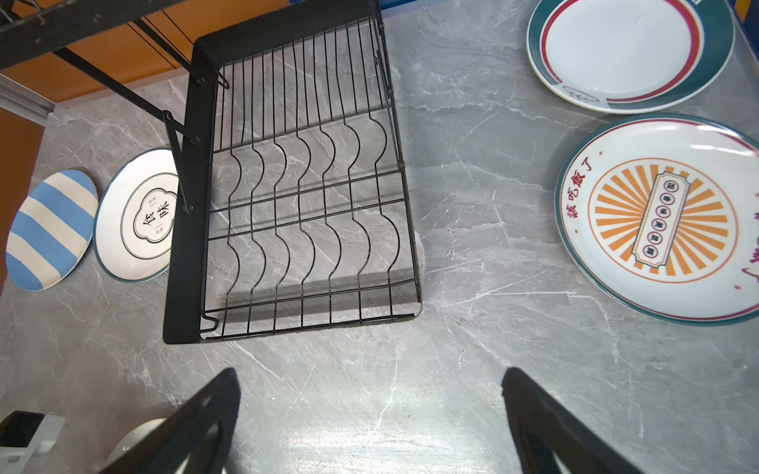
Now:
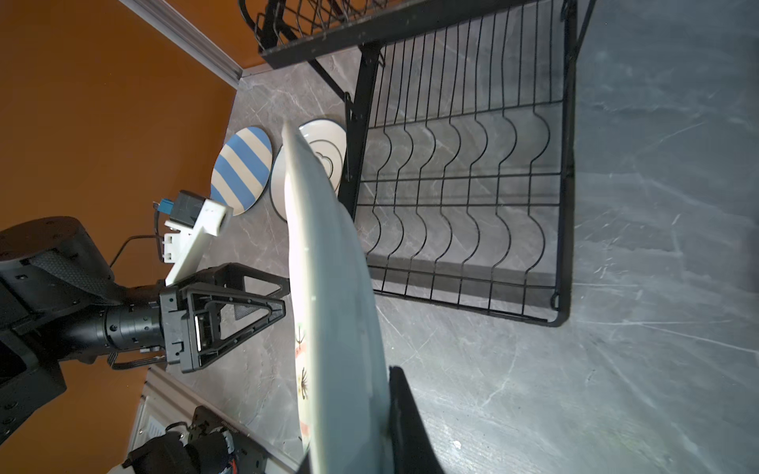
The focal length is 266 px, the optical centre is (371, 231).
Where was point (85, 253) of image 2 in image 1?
moved
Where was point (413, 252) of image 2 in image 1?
[279, 279]
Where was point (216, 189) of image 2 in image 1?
[16, 259]
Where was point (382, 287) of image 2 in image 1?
[247, 329]
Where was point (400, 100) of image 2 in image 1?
[245, 120]
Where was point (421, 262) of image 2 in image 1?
[290, 287]
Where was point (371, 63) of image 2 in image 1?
[205, 83]
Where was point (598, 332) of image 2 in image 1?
[459, 312]
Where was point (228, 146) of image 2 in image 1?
[32, 198]
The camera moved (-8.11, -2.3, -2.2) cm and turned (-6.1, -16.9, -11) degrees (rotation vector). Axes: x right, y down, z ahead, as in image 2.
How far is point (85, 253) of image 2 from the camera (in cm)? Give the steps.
Same point in image 1: it moved, so can't triangulate
Depth ≈ 22.3 cm
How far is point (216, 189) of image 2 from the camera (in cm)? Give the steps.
Same point in image 1: (16, 259)
Lens distortion: small
Without the rotation = (16, 259) rotated by (6.1, 16.9, 11) degrees = (177, 182)
Disparity in x = 177 − 216 = -39 px
Pixels from centre = 177 − 371 = -194 px
Depth = (focal length × move right − pixels from centre × move ahead) / disparity = (266 × (-8.11) − (-194) × (-2.2)) / (-39) = (-2157.26 − 426.8) / (-39) = -2584.06 / (-39) = 66.3 cm
